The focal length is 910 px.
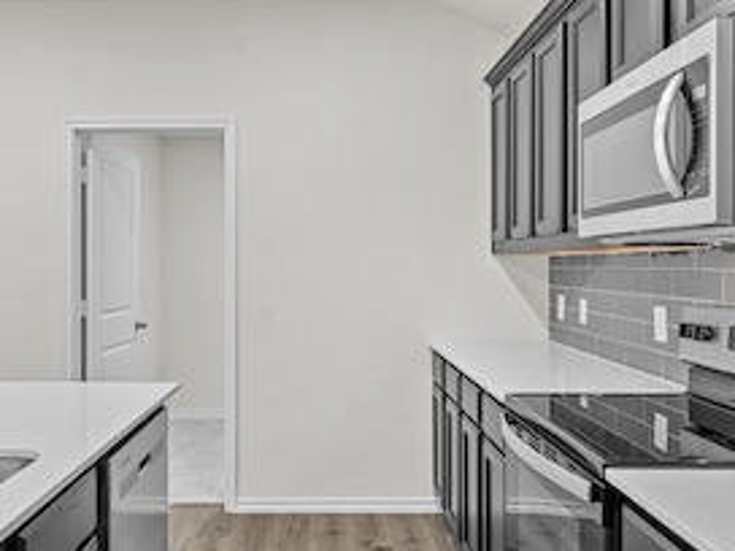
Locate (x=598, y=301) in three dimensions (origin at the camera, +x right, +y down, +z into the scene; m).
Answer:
(0.94, 0.10, 3.78)

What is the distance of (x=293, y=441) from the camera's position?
466cm

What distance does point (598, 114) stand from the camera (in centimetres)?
246

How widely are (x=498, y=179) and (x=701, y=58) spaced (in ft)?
8.27

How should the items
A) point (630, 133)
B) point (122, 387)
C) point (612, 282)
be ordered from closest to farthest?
1. point (630, 133)
2. point (122, 387)
3. point (612, 282)

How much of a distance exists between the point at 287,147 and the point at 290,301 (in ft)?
2.58

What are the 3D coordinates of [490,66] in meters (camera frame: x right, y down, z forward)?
(0.62, -1.07, 4.63)

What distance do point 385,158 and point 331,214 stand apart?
40 centimetres

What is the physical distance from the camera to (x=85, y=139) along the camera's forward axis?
15.3 ft

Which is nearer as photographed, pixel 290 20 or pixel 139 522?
pixel 139 522

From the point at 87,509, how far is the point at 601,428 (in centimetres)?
116

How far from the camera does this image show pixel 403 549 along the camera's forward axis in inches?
160

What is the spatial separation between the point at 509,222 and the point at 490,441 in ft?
4.30

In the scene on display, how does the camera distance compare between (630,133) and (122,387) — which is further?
(122,387)

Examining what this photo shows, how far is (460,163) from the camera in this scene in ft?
15.2

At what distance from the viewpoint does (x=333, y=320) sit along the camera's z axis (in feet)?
15.3

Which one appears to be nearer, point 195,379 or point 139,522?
point 139,522

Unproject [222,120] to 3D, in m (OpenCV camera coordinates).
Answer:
(-0.74, -0.80, 4.59)

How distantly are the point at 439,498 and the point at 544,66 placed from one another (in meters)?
2.17

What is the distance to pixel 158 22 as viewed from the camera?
4.60 m

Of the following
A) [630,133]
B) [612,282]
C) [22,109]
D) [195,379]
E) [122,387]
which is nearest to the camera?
[630,133]

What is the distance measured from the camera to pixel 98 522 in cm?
204

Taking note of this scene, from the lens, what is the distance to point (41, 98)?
15.0 feet
